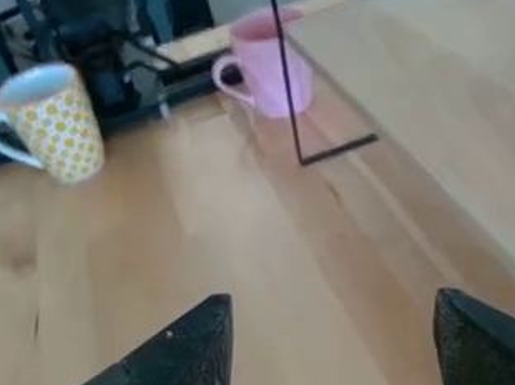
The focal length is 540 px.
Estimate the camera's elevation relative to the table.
33.1 cm

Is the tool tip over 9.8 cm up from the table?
yep

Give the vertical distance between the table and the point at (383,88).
14.7 cm

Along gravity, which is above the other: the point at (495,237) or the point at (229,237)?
the point at (495,237)

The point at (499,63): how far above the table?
14.7 cm

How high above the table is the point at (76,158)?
2.7 cm

